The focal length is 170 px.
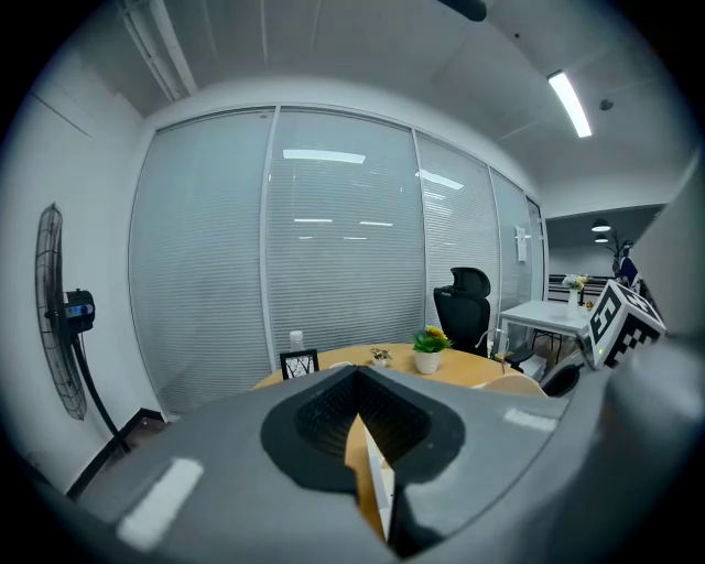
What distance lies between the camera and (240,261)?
0.830 m

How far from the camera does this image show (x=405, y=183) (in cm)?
105.6

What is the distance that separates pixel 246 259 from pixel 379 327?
2.989ft

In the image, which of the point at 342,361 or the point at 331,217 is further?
the point at 331,217

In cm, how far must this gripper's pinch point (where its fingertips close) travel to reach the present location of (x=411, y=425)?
5.5

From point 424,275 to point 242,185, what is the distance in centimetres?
132.2

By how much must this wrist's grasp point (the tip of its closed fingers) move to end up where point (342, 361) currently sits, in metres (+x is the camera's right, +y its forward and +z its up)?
(-0.055, 0.554, -0.275)

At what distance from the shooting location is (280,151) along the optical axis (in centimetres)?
83.4

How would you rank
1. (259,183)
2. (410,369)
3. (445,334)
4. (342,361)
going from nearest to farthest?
(410,369) < (342,361) < (259,183) < (445,334)

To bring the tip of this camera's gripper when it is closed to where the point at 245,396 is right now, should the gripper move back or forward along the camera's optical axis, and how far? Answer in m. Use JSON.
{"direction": "back", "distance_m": 0.046}

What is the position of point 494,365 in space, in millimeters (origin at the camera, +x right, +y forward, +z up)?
(569, 514, -328)

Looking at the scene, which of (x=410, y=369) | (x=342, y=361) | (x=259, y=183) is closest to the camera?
(x=410, y=369)

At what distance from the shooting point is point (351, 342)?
3.343 feet

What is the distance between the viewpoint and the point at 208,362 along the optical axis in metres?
0.787

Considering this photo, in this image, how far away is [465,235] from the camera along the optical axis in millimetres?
1224

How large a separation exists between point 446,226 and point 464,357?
979 mm

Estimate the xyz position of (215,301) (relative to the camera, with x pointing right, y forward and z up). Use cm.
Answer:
(-79.4, 79.8, -9.8)

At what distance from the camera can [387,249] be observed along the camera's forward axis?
104.3 centimetres

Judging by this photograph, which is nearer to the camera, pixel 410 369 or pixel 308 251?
pixel 410 369

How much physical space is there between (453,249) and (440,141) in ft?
3.364

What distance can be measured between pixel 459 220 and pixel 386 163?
29.84 inches

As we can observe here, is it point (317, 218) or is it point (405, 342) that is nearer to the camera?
point (317, 218)

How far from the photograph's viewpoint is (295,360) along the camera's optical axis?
1.486ft

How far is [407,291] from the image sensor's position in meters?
1.098

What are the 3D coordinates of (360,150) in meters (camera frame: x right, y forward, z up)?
(0.052, 0.960, 0.921)

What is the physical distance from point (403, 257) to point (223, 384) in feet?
4.803

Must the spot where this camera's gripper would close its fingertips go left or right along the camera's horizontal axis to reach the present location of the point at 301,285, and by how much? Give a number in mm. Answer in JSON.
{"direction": "left", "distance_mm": 303}
